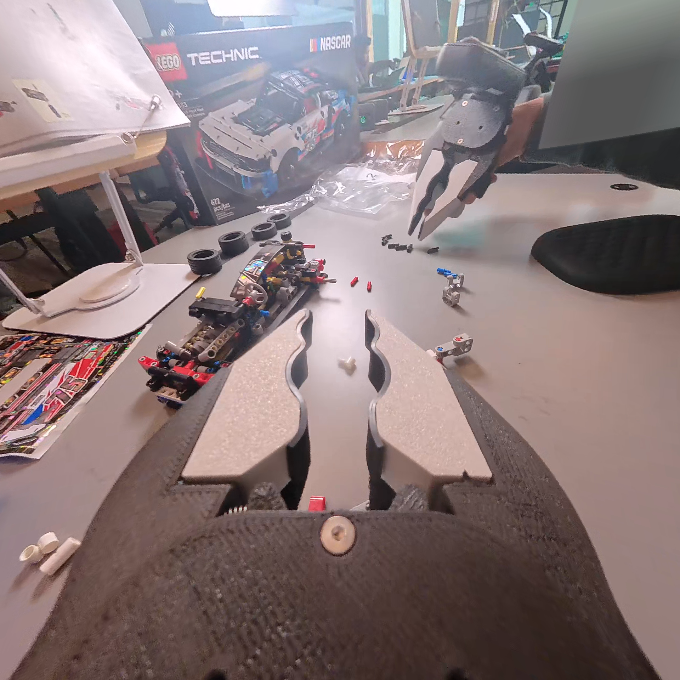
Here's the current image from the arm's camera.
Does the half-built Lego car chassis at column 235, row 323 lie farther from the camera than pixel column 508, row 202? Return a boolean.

false

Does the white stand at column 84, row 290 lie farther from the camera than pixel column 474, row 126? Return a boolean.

true

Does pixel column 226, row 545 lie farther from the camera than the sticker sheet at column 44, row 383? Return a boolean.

false

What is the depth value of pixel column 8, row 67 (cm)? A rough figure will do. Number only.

26

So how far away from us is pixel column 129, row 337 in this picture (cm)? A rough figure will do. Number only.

32

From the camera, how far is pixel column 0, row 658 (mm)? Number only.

137

